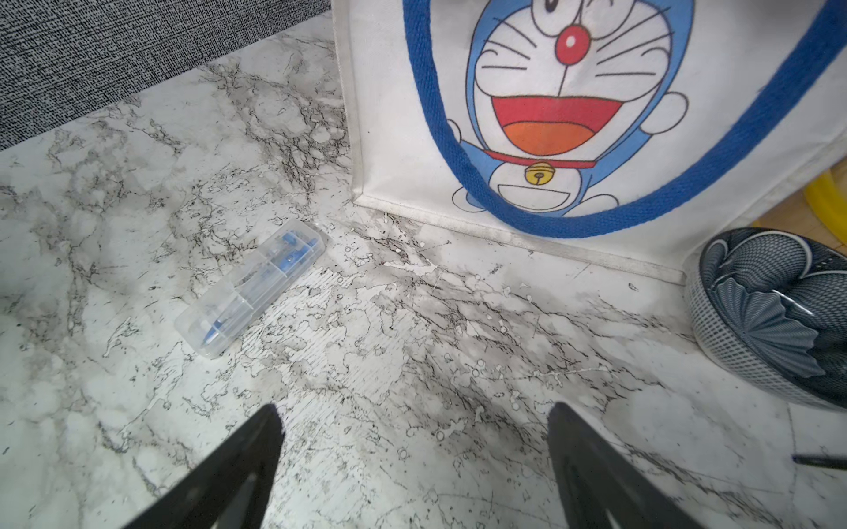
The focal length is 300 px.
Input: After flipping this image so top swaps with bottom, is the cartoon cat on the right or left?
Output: Right
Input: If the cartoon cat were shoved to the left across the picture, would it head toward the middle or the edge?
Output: The middle
